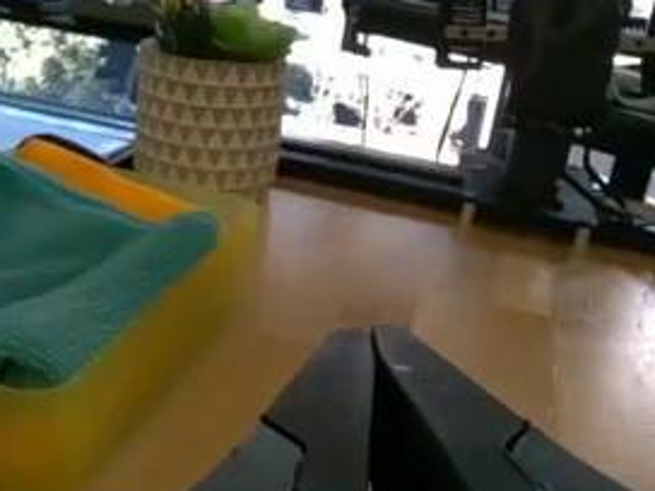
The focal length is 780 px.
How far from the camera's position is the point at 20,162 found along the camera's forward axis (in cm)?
43.5

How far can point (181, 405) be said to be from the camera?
0.41m

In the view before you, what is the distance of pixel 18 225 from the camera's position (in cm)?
40.8

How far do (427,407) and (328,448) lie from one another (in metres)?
0.01

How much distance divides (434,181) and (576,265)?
173 mm

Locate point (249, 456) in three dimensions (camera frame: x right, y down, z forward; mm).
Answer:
(-7, 18, 68)

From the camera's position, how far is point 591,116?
67.5 centimetres

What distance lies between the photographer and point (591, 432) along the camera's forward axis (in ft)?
1.46

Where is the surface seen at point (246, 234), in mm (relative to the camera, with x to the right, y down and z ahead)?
(-51, -7, 491)

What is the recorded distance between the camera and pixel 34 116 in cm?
342.3

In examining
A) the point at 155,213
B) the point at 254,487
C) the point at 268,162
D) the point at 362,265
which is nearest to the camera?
the point at 254,487

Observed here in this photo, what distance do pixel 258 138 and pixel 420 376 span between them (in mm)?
606

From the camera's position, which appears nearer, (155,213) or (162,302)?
(162,302)

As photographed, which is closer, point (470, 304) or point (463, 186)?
point (470, 304)

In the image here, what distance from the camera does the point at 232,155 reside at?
26.25 inches

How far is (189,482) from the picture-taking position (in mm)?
357

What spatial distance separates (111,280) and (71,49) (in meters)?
3.12

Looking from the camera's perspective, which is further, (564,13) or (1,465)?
(564,13)

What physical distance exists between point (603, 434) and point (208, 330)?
0.23 meters

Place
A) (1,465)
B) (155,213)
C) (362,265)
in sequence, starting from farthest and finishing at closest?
(362,265) > (155,213) > (1,465)

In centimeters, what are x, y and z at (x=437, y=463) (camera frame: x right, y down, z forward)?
(1.0, 2.1, 7.6)

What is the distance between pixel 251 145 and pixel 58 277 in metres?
0.32

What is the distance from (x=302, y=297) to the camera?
55.0 cm
